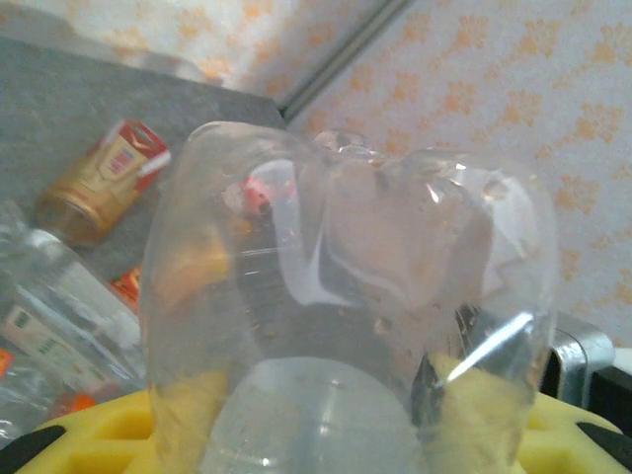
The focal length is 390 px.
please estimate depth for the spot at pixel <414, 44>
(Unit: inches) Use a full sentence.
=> The spot at pixel <414, 44> sits 25.1 in from the camera.
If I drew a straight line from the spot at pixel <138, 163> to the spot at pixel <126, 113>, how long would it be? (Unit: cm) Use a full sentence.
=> The vector from the spot at pixel <138, 163> to the spot at pixel <126, 113> has a length of 14.5 cm.
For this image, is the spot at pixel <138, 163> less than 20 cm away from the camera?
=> Nope.
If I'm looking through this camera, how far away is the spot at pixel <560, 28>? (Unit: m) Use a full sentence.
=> The distance between the lens and the spot at pixel <560, 28> is 0.510 m.
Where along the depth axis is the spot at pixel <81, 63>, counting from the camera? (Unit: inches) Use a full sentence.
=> Seen from the camera, the spot at pixel <81, 63> lies at a depth of 19.6 in.
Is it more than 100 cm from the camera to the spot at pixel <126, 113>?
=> Nope.
